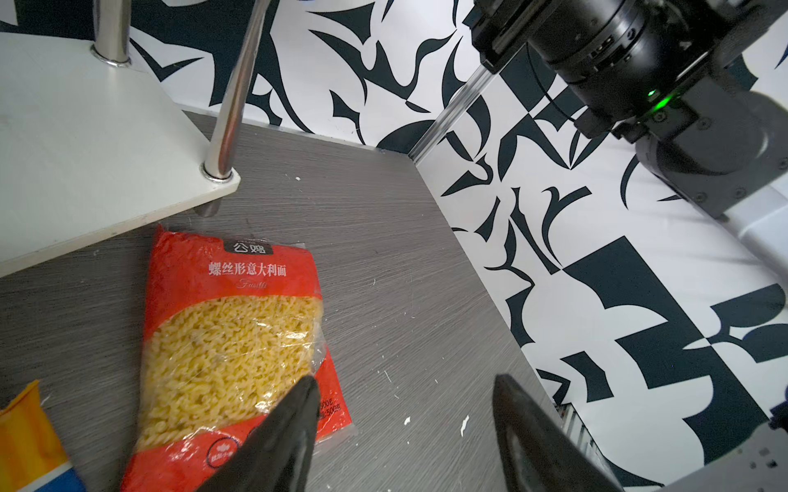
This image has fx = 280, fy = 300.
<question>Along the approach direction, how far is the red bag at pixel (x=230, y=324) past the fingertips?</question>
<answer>about 0.136 m</answer>
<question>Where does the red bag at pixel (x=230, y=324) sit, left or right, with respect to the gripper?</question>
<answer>left</answer>
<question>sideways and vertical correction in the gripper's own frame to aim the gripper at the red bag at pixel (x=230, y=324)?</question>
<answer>left 0.162 m, then down 0.100 m</answer>
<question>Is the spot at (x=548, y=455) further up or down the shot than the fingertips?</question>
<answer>down</answer>
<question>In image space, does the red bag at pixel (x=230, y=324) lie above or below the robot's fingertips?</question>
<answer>above</answer>
